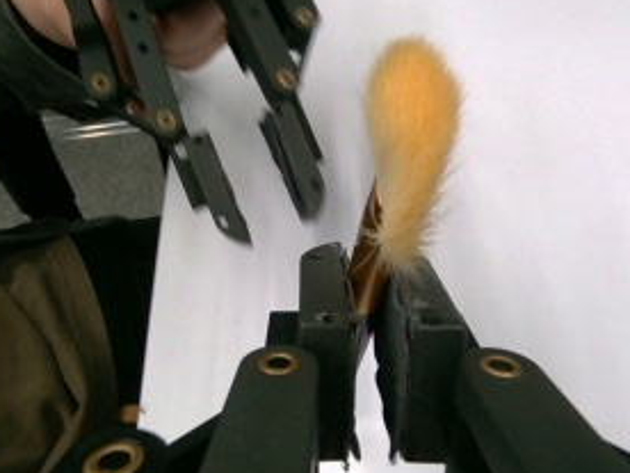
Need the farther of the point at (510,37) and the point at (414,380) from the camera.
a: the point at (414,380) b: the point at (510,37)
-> b: the point at (510,37)
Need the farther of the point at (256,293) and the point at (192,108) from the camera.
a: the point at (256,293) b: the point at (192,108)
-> b: the point at (192,108)
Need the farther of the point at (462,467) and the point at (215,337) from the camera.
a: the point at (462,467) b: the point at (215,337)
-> b: the point at (215,337)
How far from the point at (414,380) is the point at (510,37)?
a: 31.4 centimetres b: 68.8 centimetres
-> a: 31.4 centimetres
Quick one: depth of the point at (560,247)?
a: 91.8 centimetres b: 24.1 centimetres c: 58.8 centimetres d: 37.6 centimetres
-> b: 24.1 centimetres
